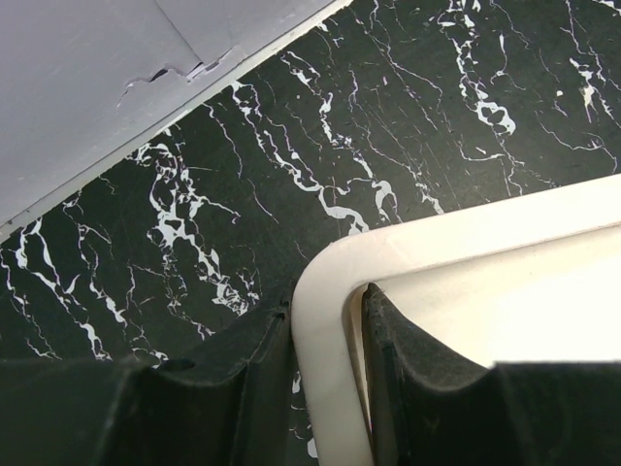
Operator: What is the distance between the camera and the point at <281, 247> (mm)?
Robot: 405mm
Operator: What is the distance between the camera and the point at <170, 207> (mm)?
Robot: 428mm
Operator: What is the distance between the camera and the point at <569, 260> (mm)?
Robot: 141mm
Operator: What is the distance between the camera and the point at <213, 182> (mm)?
Robot: 423mm
Operator: What is the distance between the camera and the point at <151, 73> (mm)?
Robot: 405mm
Operator: What is the distance between the camera and the point at <585, 203> (mm)?
Robot: 119mm
Operator: Compute the depth of the point at <230, 280> in camera coordinates. (Unit: mm)
Robot: 410mm
